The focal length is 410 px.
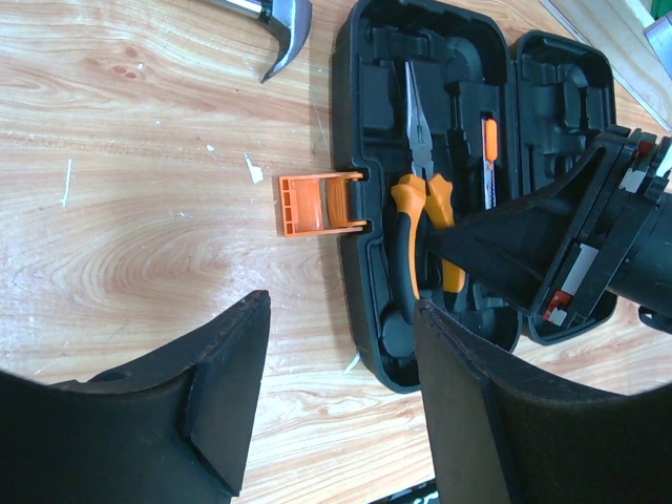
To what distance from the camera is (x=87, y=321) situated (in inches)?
7.79

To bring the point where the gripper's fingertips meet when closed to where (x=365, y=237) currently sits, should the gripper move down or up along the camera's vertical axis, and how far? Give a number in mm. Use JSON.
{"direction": "up", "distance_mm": 29}

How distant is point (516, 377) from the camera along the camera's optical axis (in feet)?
0.260

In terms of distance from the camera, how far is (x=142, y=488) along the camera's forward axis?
6.4 centimetres

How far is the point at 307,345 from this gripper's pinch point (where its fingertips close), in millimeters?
120

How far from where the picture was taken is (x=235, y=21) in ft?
0.758

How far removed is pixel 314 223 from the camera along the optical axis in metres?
0.251

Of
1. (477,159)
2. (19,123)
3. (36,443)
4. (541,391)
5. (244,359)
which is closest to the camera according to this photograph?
(36,443)

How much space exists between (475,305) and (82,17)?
0.975 feet

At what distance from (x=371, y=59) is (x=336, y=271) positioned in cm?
13.9

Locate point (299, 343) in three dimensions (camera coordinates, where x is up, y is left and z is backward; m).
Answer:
(-0.055, 0.027, -0.258)

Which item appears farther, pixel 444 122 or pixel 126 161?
pixel 444 122

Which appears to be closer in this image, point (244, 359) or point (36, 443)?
point (36, 443)

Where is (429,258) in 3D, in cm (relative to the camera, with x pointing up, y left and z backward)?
(-0.2, -6.0, -28.1)

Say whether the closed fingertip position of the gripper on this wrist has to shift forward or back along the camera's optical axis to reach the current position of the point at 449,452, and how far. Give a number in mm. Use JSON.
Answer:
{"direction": "back", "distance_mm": 52}

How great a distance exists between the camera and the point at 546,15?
0.379 meters

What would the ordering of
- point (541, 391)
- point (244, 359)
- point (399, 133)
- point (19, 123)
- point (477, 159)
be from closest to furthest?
1. point (541, 391)
2. point (244, 359)
3. point (19, 123)
4. point (399, 133)
5. point (477, 159)

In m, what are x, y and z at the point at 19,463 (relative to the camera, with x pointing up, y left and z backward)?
(-0.021, 0.032, -0.040)

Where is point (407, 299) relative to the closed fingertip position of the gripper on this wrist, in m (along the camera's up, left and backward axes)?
(-0.009, -0.041, -0.105)

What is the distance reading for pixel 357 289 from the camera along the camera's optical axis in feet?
0.830

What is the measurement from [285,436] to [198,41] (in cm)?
23.5

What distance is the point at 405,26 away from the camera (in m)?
0.275

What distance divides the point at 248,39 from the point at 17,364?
205 mm

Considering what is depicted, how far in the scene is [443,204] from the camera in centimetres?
26.2

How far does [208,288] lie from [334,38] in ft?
0.584

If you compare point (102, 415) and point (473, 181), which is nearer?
point (102, 415)
